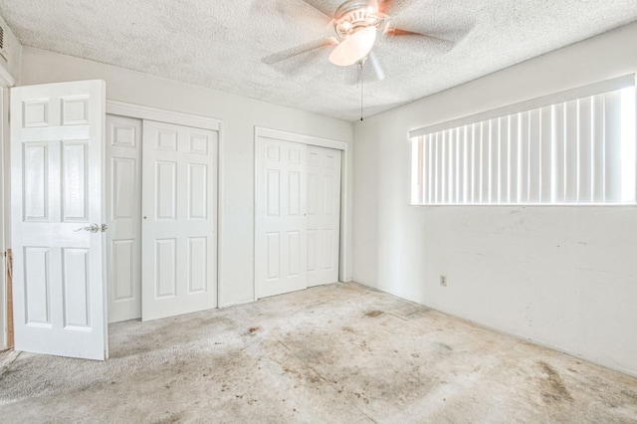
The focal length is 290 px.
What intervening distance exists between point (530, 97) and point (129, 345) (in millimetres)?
3972

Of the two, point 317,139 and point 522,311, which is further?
point 317,139

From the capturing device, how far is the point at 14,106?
7.35 ft

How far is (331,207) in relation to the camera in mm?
4383

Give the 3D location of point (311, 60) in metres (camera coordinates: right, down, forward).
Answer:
(-0.06, -1.31, 2.55)

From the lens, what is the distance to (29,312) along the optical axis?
7.38ft

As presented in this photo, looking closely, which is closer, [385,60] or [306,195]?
[385,60]

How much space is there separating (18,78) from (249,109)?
1958 millimetres

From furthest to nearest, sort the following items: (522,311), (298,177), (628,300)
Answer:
(298,177)
(522,311)
(628,300)

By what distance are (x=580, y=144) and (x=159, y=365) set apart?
3.58 metres

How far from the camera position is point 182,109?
3.08 metres

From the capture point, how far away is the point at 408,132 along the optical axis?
3641mm

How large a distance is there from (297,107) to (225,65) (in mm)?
1312

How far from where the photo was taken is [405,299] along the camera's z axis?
3662mm

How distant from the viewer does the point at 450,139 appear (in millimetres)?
3215

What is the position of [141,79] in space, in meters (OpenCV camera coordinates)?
(-1.72, -1.29, 2.87)

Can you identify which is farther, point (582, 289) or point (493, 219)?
point (493, 219)

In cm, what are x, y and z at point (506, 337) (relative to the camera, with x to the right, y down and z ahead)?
(167, 112, 262)

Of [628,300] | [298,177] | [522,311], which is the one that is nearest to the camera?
[628,300]

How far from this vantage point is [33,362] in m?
2.12

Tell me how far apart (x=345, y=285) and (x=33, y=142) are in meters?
3.64

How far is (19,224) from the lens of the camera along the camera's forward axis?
2244mm

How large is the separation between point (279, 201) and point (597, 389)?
10.7 feet
